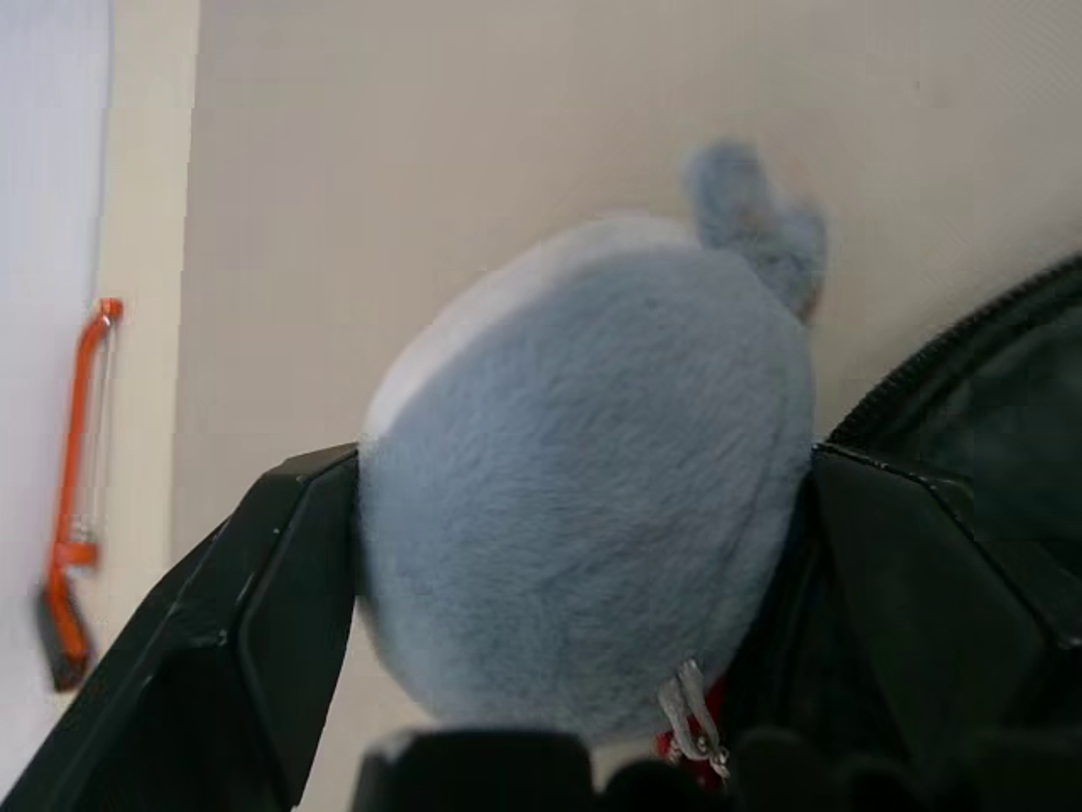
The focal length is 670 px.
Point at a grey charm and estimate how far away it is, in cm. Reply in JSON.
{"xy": [592, 493], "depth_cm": 8.1}
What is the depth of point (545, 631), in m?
0.082
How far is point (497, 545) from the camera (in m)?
0.081
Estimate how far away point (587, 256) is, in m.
0.090
